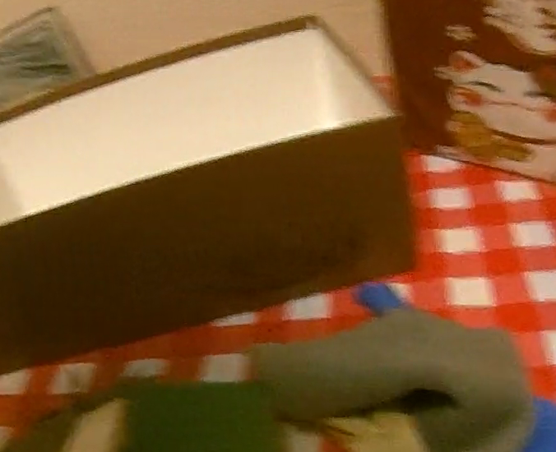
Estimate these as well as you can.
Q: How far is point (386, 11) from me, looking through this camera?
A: The depth is 47.6 cm.
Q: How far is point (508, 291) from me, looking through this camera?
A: The depth is 37.8 cm.
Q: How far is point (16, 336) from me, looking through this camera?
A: The depth is 39.8 cm.
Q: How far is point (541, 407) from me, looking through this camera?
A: The depth is 29.7 cm.
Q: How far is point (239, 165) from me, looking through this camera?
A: The depth is 35.3 cm.
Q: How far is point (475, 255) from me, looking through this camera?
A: The depth is 41.4 cm.
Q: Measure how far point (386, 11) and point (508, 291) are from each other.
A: About 24.3 cm apart.
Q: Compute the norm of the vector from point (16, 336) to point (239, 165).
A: Roughly 19.9 cm.
